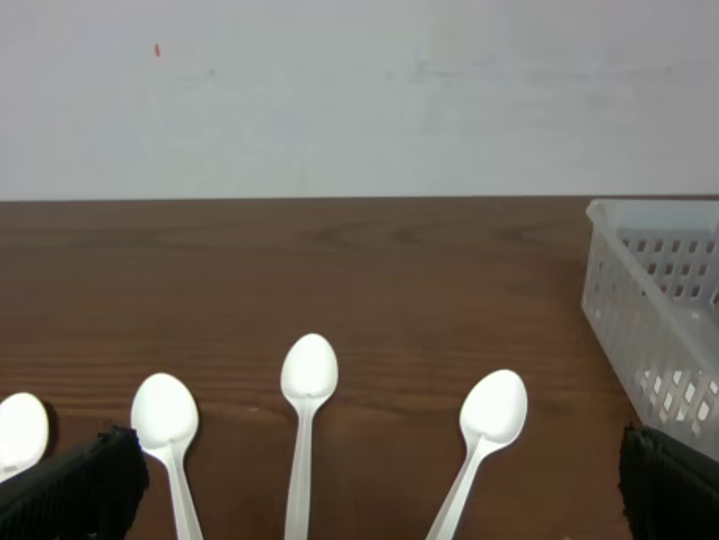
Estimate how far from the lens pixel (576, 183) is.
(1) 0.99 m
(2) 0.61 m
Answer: 2
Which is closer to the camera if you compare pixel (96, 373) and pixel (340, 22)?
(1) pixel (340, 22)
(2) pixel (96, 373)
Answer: 2
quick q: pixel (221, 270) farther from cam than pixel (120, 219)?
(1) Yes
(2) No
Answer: 2
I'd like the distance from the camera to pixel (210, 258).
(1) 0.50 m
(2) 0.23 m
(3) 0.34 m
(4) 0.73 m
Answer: 1
